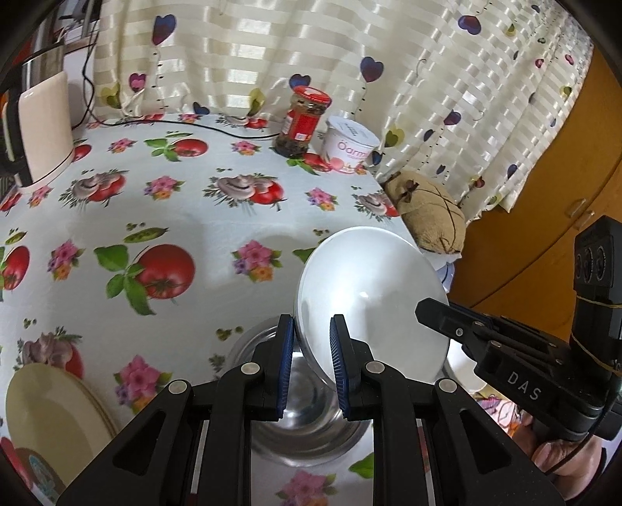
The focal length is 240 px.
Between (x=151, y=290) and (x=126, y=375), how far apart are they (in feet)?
0.29

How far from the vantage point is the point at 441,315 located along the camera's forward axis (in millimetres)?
138

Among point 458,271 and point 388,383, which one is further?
point 458,271

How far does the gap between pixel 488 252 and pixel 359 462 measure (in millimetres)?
949

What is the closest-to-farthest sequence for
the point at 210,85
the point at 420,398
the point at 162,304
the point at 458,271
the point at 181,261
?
the point at 420,398 → the point at 162,304 → the point at 181,261 → the point at 210,85 → the point at 458,271

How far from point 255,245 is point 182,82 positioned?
0.39m

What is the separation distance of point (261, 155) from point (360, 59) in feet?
1.10

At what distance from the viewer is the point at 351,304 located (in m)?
0.18

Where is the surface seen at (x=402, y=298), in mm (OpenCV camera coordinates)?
(72, 29, 174)

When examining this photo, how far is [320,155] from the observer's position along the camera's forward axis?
1.517 ft

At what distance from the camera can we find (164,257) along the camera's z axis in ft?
0.74

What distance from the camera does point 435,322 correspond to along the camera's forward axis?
0.14 meters

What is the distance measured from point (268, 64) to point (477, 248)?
3.223ft

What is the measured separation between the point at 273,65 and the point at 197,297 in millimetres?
446

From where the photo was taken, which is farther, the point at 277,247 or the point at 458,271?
the point at 458,271

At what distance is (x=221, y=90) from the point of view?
0.38 meters

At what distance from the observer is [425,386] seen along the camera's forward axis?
0.07 m

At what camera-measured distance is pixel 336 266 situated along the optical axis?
0.16 metres

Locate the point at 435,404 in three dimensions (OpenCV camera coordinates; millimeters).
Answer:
(41, 47, 60)

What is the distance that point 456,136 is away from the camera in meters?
0.60

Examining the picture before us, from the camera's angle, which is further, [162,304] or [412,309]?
[162,304]

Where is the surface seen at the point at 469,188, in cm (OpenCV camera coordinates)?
(60.8, -27.6, 73.0)

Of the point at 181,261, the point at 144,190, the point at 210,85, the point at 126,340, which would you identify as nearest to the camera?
the point at 126,340
